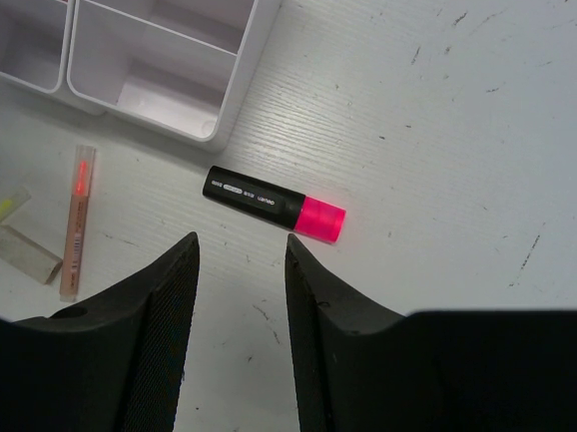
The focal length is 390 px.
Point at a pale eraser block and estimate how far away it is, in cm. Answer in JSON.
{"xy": [12, 246], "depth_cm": 29.1}
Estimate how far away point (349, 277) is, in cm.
29.7
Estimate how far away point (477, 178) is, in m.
0.297
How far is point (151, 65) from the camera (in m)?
0.295
